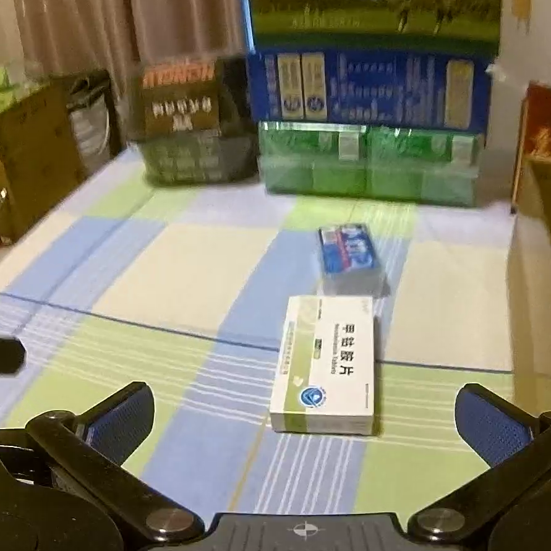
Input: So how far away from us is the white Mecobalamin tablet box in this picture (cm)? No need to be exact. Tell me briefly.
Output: The estimated depth of the white Mecobalamin tablet box from the camera is 33 cm.
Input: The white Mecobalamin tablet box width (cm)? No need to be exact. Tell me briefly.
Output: The true width of the white Mecobalamin tablet box is 7 cm.
